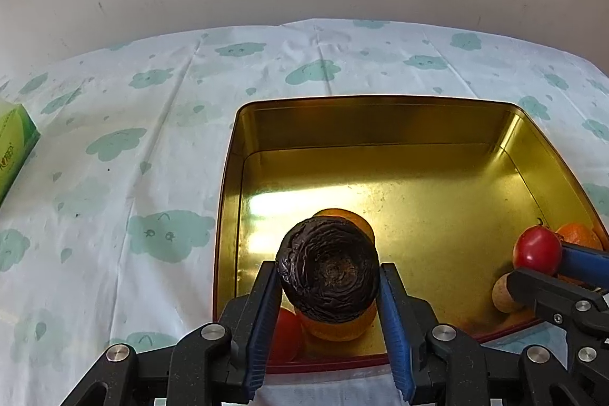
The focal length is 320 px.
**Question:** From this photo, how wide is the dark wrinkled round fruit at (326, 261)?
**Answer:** ~1.4 inches

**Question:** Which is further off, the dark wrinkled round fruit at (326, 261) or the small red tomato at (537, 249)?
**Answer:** The small red tomato

